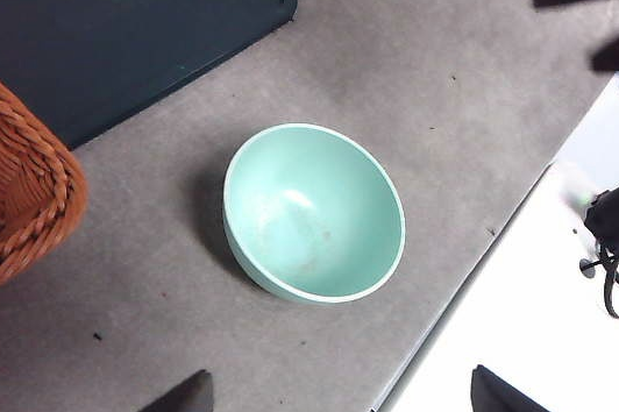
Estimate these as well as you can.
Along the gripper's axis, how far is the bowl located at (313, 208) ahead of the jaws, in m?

0.257 m along the approach axis.

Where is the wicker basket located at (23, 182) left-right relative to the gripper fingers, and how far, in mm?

162 mm left or so.

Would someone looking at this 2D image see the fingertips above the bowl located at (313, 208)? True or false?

False.

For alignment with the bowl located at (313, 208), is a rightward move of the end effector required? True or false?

False.

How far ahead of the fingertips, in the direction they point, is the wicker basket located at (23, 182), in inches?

Around 6.2 in to go.

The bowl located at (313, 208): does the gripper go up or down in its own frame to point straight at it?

Move down.

